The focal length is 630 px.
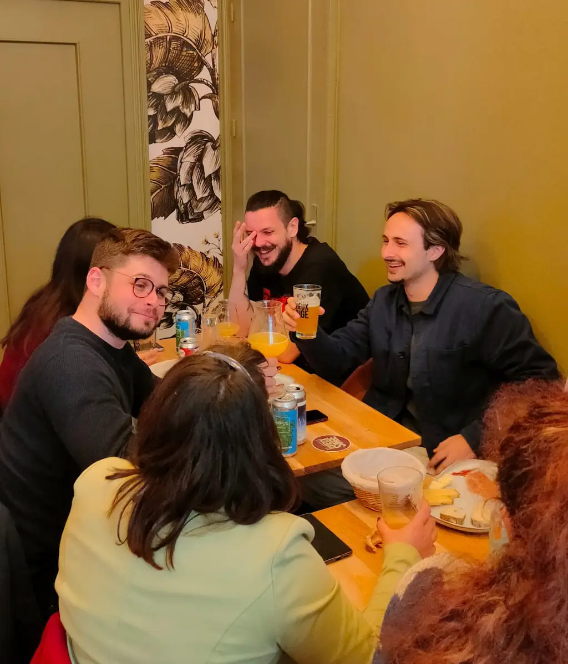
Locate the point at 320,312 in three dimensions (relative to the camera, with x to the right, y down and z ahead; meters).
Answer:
(0.12, -0.06, 2.09)

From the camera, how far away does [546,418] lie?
0.78 metres

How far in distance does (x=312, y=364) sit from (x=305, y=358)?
1.8 inches

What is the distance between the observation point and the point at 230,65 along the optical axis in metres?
3.93

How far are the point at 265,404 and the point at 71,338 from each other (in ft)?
2.36

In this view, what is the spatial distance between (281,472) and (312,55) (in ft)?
8.70

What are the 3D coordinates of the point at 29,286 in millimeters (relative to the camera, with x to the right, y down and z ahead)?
(-1494, -266, 3691)

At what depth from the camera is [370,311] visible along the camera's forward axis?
2.41 metres

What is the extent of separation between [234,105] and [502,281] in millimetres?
2452

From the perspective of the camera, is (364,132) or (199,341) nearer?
(199,341)

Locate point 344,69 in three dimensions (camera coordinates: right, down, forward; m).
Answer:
(0.29, -1.24, 2.95)

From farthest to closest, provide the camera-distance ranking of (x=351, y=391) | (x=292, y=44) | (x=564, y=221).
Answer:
(x=292, y=44) > (x=351, y=391) > (x=564, y=221)

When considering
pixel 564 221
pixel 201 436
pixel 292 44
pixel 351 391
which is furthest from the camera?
pixel 292 44

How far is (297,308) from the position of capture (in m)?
2.04

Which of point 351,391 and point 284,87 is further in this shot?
point 284,87

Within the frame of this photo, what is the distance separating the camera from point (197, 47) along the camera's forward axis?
3.79 metres

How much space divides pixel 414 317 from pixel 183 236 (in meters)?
2.18

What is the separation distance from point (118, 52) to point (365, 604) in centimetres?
340

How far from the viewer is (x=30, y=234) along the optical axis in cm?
362

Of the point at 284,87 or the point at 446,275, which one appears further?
the point at 284,87

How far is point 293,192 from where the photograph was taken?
3.50m

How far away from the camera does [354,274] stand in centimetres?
311

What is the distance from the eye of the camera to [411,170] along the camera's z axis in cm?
262
